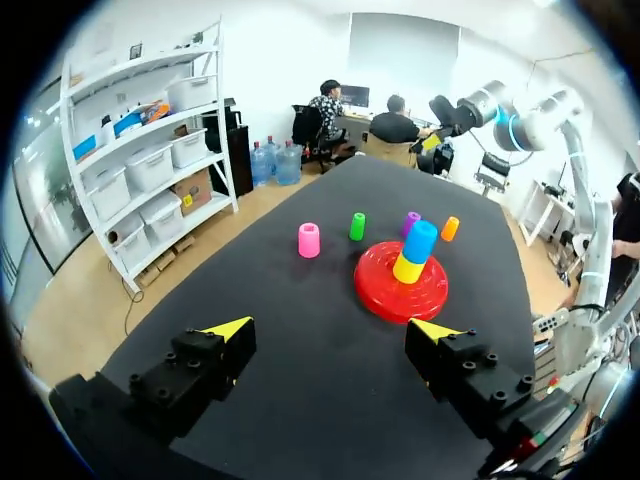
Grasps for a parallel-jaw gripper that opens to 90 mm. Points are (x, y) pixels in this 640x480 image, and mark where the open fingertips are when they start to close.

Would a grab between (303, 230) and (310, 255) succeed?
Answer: Yes

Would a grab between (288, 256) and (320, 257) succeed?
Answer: No

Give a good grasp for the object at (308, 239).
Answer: [[293, 242], [324, 242]]

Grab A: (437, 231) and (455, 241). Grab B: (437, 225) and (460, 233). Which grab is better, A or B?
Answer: B

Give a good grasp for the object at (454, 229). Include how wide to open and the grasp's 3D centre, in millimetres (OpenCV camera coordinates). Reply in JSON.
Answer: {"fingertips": [[440, 225], [458, 235]], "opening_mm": 50, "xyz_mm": [288, -33, 451]}

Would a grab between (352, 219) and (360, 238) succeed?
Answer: Yes

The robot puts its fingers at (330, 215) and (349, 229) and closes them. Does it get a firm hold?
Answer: No

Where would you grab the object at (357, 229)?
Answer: [[347, 221], [368, 236]]

